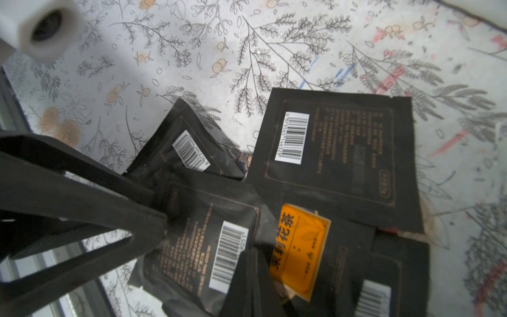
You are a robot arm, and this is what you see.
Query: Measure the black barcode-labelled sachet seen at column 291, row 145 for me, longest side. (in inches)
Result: Best guess, 1.4 inches.
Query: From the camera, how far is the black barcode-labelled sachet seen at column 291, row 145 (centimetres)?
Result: 11.3 centimetres or so.
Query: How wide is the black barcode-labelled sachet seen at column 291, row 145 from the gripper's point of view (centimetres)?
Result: Roughly 1.6 centimetres.
